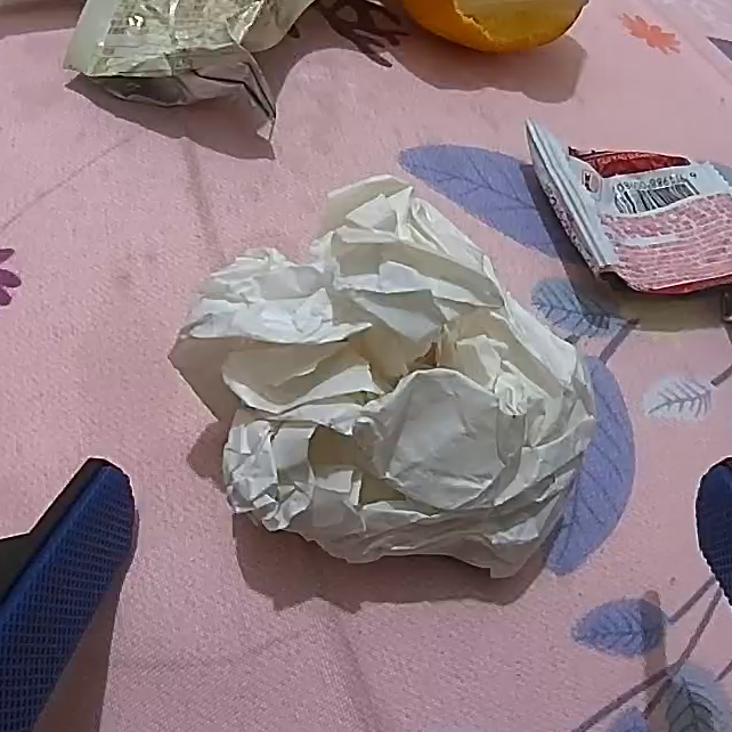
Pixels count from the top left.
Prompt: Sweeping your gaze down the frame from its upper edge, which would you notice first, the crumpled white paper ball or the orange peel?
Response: The orange peel.

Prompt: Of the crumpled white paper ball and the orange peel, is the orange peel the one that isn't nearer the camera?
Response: Yes.

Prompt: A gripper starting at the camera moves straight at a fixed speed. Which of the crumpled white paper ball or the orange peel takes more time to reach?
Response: The orange peel.

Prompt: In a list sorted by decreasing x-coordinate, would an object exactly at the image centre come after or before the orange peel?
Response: After.

